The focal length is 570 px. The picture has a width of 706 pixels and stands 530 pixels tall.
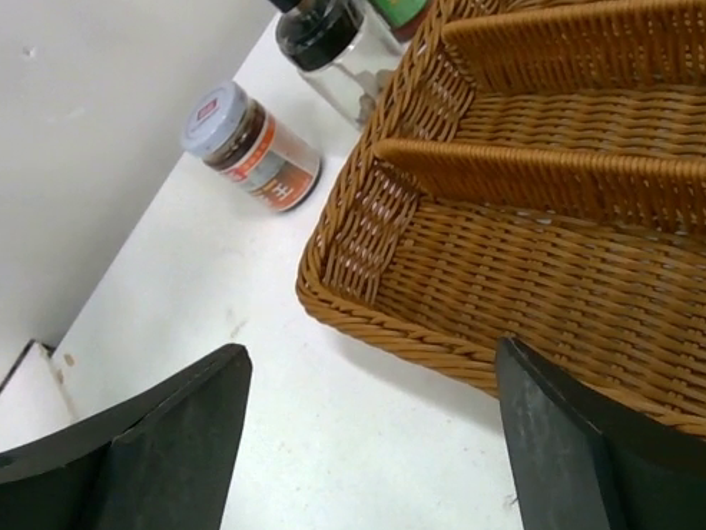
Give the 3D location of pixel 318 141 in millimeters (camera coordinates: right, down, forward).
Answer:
(-29, -106, 488)

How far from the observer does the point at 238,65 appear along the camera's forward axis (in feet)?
2.421

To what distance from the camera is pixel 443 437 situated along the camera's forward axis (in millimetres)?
284

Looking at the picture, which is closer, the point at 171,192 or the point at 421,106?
the point at 421,106

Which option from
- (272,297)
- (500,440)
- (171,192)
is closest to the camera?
(500,440)

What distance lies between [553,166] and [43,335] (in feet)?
2.149

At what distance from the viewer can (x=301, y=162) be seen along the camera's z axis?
0.446 metres

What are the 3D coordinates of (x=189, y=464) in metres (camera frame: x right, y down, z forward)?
(-0.031, 0.037, 0.106)

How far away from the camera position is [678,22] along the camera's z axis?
24.5 cm

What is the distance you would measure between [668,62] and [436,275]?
16.0 centimetres

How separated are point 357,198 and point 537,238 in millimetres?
104

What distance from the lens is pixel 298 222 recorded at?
453mm

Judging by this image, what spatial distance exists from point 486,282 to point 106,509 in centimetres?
24.5

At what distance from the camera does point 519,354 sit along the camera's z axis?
124 millimetres

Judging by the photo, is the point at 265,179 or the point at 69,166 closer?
the point at 265,179

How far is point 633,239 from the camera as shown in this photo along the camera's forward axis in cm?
25.6

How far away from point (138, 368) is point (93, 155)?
29.1 centimetres

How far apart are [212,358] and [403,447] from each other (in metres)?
0.193

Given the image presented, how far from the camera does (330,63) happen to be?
362mm

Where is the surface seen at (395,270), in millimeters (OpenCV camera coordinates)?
(26, 3, 342)

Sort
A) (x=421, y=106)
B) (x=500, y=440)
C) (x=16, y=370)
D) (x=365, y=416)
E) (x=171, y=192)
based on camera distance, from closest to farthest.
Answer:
(x=500, y=440) < (x=365, y=416) < (x=421, y=106) < (x=171, y=192) < (x=16, y=370)

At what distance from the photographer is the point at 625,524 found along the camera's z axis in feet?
0.216
